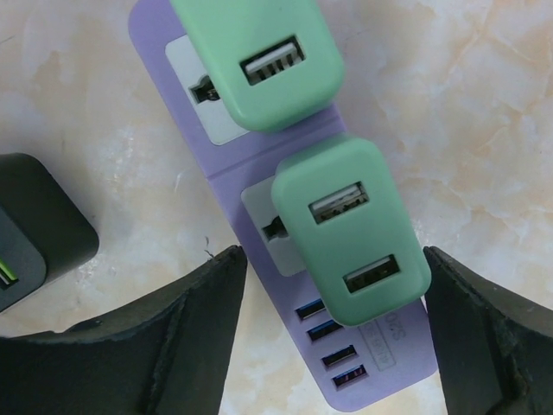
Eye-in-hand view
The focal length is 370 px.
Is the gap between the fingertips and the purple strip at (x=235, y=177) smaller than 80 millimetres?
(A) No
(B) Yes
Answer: (B) Yes
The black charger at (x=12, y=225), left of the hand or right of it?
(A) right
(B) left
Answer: (B) left
